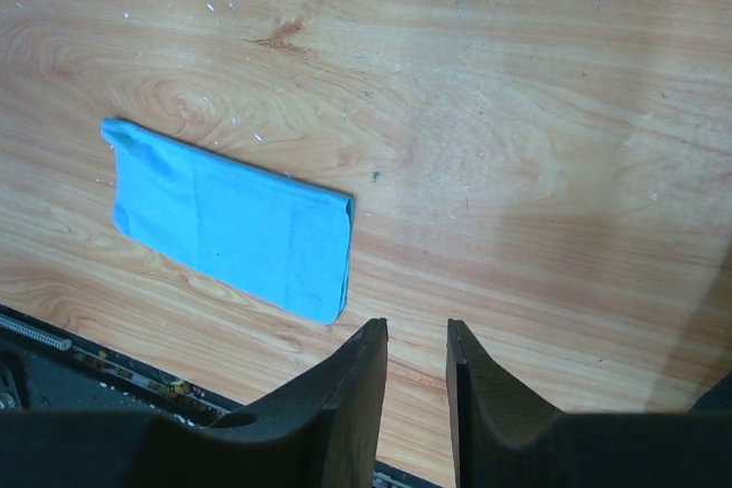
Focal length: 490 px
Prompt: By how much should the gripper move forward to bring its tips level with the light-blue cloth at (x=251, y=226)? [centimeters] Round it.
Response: Around 8 centimeters to go.

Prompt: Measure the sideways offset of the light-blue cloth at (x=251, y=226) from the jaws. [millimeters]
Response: About 82 millimeters left, I think.

